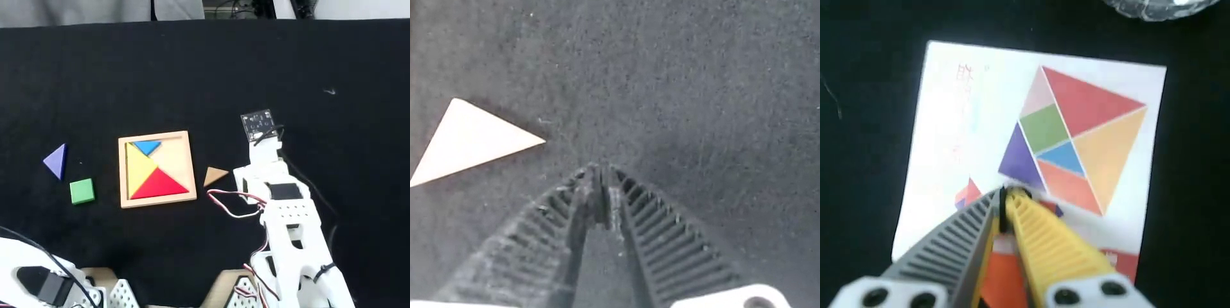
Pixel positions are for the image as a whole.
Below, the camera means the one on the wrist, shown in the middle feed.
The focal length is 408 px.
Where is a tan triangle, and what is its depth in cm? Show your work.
Location: (470, 143)
Edge pixels: (455, 98), (477, 164)
Apparent span = √((477 − 455)² + (164 − 98)²) = 70 px
Real span ≈ 2.5 cm
Depth = focal length × real span / apparent span = 408 × 2.5 / 70 = 14.6 cm
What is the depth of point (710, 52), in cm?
16.6
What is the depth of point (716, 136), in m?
0.164
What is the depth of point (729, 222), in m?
0.163
